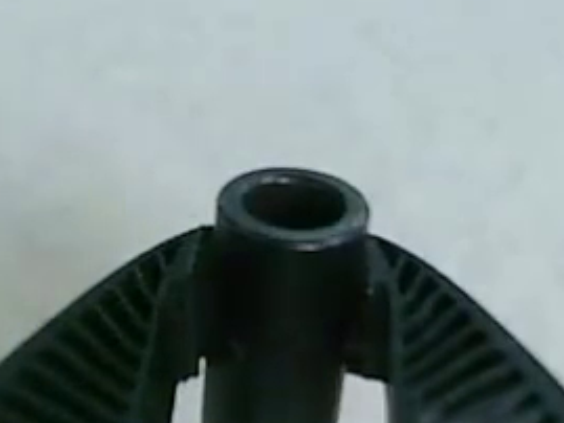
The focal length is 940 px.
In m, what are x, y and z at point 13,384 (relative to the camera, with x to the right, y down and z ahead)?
(-0.027, 0.017, 0.100)

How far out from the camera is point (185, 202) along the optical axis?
25.8 centimetres

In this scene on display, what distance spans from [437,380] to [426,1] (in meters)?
0.243

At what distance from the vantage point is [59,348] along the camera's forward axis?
10.6cm

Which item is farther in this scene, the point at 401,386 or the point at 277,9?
the point at 277,9

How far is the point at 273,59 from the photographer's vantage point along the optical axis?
0.293m

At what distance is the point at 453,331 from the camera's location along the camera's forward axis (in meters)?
0.111

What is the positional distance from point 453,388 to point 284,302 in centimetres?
2.8

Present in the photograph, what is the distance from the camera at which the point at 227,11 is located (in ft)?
0.984

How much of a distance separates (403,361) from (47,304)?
14.6 cm

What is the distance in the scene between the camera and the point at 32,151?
0.835ft

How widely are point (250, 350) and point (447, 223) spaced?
15.7 cm

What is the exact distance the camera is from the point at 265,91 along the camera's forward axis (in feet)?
0.934

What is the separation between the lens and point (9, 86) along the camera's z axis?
0.866 feet

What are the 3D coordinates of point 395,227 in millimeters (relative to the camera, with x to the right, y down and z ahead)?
(32, 4, 268)

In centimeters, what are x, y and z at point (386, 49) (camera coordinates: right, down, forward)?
(3.4, -5.3, 30.6)

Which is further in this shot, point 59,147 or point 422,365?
point 59,147

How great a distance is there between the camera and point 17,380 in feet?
0.331

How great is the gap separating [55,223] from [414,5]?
0.485ft

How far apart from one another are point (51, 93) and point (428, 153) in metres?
0.112
